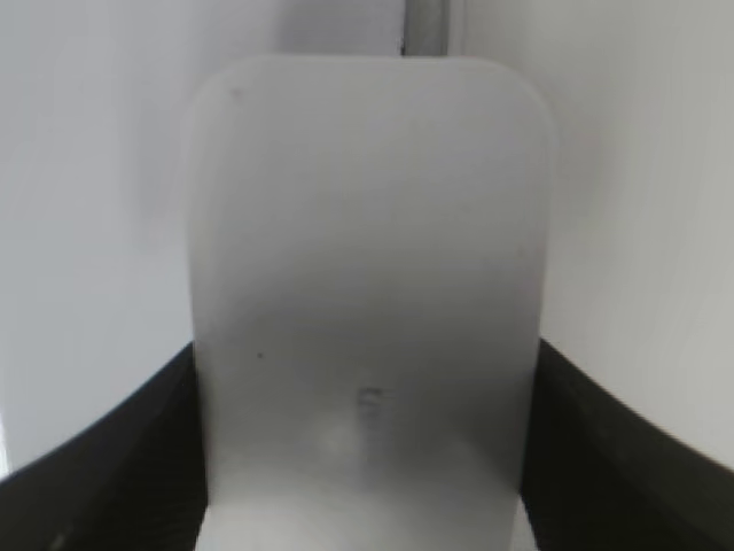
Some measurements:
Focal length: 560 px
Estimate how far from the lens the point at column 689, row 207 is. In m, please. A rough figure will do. 0.20 m
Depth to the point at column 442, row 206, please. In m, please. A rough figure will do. 0.10 m
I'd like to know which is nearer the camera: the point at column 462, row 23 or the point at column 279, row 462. the point at column 279, row 462
